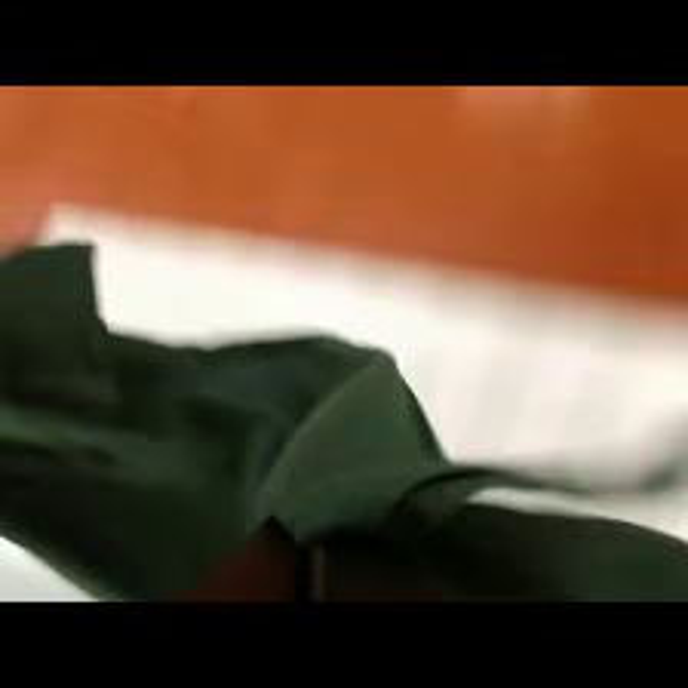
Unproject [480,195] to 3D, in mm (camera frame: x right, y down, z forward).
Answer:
(146, -150, 565)

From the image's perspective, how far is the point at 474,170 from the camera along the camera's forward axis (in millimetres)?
551

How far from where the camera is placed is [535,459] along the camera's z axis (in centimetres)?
54.6

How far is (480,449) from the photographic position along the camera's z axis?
1.854ft

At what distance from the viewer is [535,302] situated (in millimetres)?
578

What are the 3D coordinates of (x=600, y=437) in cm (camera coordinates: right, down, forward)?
(22.8, 4.2, 53.2)

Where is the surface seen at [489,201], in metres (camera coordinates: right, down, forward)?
(0.153, -0.145, 0.565)

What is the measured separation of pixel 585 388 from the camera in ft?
1.792

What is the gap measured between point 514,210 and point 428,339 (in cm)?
12.7

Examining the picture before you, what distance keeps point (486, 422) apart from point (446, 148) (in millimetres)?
218

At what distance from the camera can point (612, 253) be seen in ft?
1.792

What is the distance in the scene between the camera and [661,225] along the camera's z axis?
513mm

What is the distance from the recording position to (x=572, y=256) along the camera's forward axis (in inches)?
22.09

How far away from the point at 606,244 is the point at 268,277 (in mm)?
303

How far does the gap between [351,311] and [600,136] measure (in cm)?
24.9

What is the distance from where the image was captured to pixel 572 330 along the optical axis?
22.15 inches

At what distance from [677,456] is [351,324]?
28.4cm

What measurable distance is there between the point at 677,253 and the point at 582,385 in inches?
4.58
